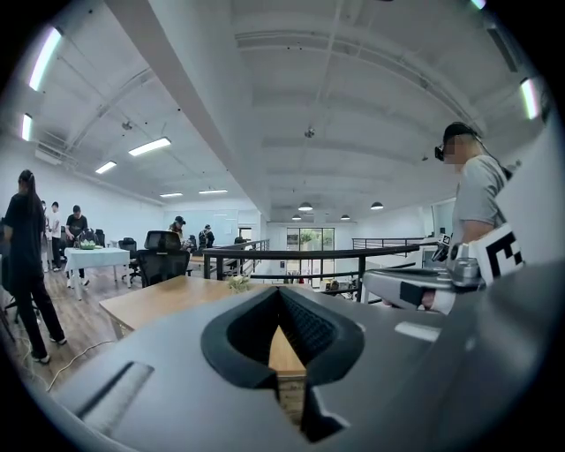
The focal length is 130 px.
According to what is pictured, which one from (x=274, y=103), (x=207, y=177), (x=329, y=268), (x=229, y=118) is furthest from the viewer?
(x=329, y=268)

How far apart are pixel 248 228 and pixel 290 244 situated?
244.2 cm

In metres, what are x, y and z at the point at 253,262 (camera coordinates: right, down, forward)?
(-0.769, 1.120, 3.737)

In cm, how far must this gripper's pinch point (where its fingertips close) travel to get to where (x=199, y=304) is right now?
80.1

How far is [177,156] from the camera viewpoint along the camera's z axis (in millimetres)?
3449

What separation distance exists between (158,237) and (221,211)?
5.16m

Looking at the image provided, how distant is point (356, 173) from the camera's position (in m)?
4.83

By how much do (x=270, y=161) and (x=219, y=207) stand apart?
3.23 m

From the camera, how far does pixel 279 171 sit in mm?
5027

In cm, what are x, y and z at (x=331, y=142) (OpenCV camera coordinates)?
(146.2, -233.8, 331.7)

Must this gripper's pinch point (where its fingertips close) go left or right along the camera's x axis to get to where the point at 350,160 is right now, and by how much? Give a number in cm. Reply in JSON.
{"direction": "right", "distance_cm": 240.0}

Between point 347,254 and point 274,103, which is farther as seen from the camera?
point 274,103

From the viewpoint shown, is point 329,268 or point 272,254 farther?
point 329,268

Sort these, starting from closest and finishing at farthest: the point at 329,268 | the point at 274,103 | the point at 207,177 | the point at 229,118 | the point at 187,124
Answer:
the point at 229,118, the point at 274,103, the point at 187,124, the point at 207,177, the point at 329,268

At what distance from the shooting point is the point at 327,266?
8.33 metres

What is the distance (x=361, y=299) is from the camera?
3.355 ft

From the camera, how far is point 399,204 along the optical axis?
16.009 feet

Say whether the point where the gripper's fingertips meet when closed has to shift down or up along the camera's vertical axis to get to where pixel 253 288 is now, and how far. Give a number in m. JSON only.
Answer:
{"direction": "down", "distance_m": 0.434}

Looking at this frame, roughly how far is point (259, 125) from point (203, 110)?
2424 mm

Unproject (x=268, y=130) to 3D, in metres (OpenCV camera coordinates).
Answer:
(-0.289, -2.375, 2.942)

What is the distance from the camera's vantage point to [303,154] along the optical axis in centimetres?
391.2

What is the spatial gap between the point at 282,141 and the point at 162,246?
12.015 ft

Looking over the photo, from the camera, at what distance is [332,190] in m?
6.28

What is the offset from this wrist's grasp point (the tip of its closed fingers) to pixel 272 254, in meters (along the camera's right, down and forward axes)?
(-0.080, 0.221, 1.063)

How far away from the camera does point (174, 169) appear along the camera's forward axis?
4151mm

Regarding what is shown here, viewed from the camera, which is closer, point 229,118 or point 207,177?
point 229,118

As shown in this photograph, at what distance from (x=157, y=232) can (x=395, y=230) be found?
768.1 cm
